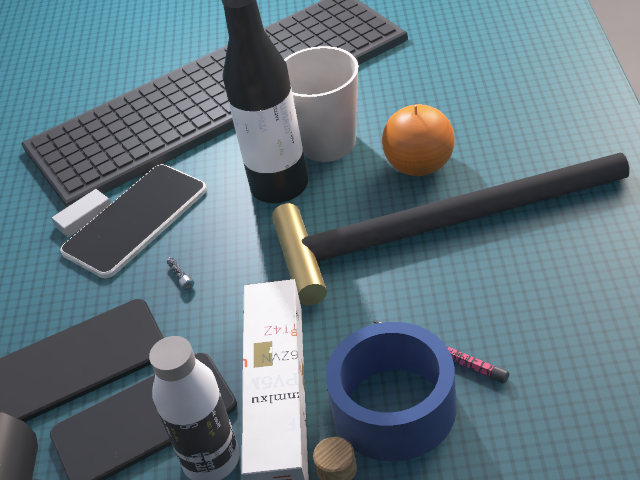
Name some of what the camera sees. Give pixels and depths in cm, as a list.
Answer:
- bolt (180, 274): 91.2 cm

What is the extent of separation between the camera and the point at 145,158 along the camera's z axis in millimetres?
1034

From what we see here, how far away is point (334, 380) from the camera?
755mm

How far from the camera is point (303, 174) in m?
0.976

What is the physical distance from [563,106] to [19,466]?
2.132 feet

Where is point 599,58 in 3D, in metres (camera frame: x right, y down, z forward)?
(0.305, -0.198, 1.074)

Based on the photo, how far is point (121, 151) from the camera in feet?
3.421

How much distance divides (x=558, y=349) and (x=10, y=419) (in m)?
0.429

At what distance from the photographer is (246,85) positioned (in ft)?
2.887

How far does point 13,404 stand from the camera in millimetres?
831

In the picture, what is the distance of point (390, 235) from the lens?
903 millimetres

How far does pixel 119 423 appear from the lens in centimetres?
80.2

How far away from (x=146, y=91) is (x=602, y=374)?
0.602m

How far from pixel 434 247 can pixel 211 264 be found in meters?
0.209

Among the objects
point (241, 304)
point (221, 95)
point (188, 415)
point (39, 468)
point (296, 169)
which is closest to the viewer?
point (188, 415)

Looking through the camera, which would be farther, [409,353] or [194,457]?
[409,353]

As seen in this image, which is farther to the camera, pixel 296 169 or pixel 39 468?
pixel 296 169

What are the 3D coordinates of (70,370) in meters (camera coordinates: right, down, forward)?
(-0.215, 0.112, 0.849)
